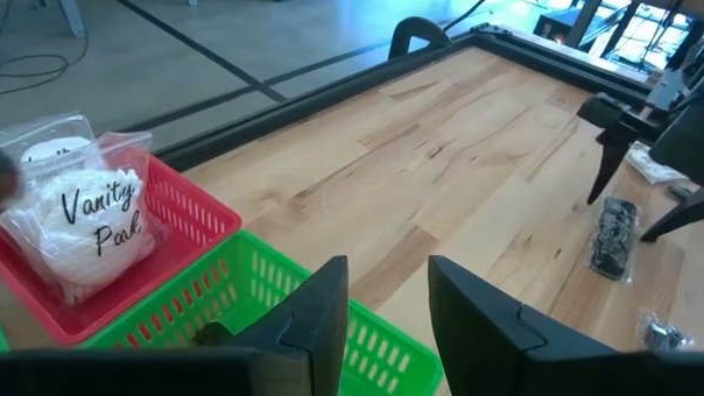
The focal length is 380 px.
Operator: How much distance separates the camera from the bagged white packet at (83,218)?
Robot: 233 millimetres
Operator: Report the depth difference of pixel (40,46) with respect to pixel (659,247).
Robot: 1992 millimetres
Operator: When you look at this photo, can you tell me which of the two, pixel (241,186) or pixel (541,110), is positioned farther away from the camera that took it?
Robot: pixel (541,110)
